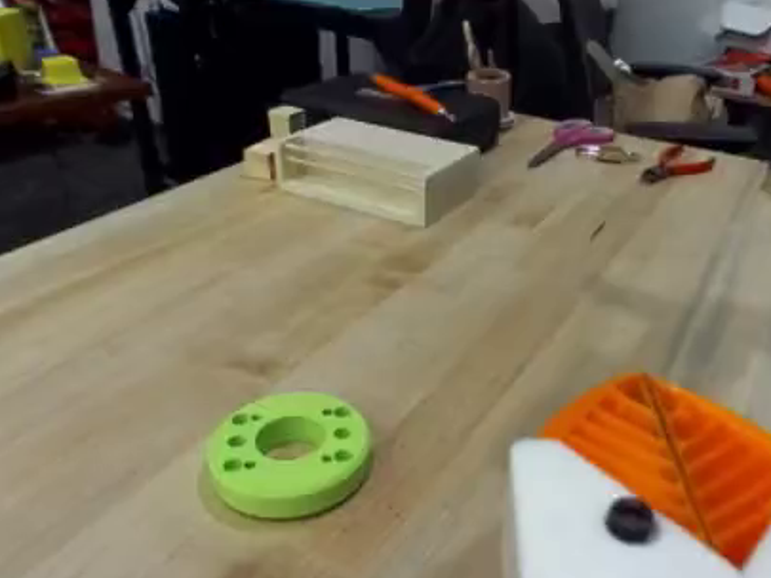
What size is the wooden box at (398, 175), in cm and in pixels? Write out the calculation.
Physical span: about 20.7 cm
Opposite edges: (281, 150), (472, 192)
Span in the image = sqrt((472 - 281)^2 + (192 - 150)^2) = 196 px
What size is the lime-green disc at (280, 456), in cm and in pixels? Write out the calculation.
Physical span: about 8.7 cm
Opposite edges: (206, 456), (370, 456)
Span in the image = 370 - 206 = 164 px
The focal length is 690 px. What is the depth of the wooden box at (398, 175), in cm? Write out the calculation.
Distance = focal length * physical span / span in the image = 690 * 20.7 / 196 = 72.9 cm
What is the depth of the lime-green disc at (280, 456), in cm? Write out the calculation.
Distance = focal length * physical span / span in the image = 690 * 8.7 / 164 = 36.6 cm
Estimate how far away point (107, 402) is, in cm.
43.6
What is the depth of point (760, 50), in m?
2.292
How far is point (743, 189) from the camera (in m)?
0.812
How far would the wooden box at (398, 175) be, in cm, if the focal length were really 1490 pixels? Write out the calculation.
Distance = focal length * physical span / span in the image = 1490 * 20.7 / 196 = 157.4 cm
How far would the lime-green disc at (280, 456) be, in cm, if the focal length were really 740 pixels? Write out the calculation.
Distance = focal length * physical span / span in the image = 740 * 8.7 / 164 = 39.3 cm
